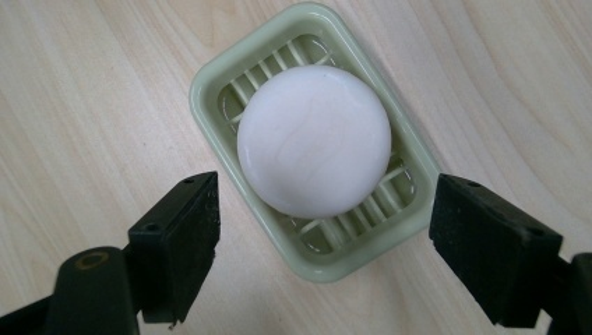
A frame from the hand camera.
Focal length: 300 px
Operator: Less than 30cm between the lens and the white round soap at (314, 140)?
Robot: yep
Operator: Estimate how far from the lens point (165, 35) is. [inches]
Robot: 7.0in
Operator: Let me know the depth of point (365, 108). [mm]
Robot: 122mm
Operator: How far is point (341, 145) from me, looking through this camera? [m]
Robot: 0.123m
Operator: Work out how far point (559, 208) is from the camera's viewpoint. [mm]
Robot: 162mm
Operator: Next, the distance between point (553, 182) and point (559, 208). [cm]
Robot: 1.5cm
